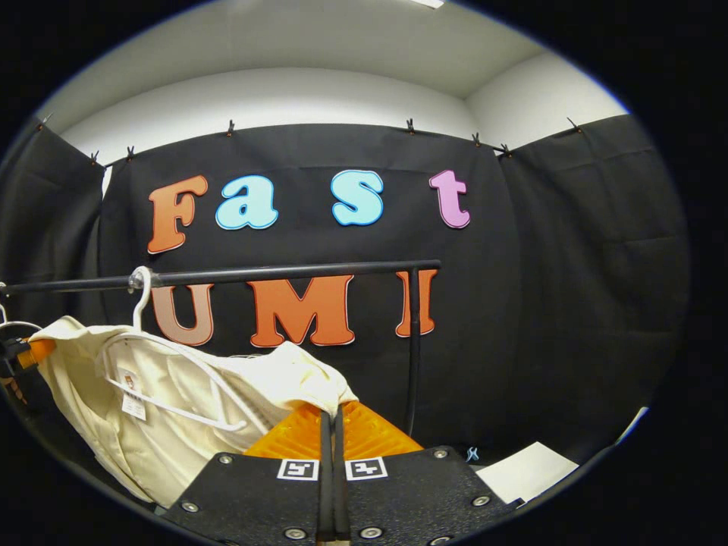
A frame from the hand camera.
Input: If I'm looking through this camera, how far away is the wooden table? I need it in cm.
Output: not in frame
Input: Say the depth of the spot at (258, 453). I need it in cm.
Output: around 6.5 cm
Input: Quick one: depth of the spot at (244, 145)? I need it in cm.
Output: around 81.0 cm
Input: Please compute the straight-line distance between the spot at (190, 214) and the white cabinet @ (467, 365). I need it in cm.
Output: white cabinet not found
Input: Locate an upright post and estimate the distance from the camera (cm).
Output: (415, 342), 42.2 cm
